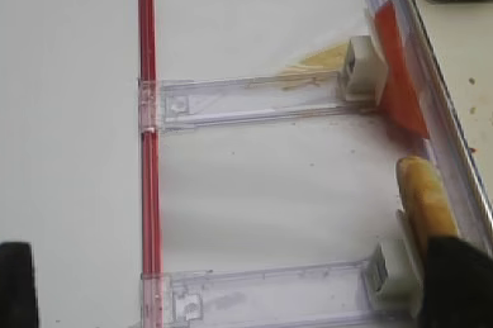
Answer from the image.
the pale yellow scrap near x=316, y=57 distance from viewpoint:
43 cm
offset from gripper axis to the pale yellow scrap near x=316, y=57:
right by 6 cm / down by 3 cm
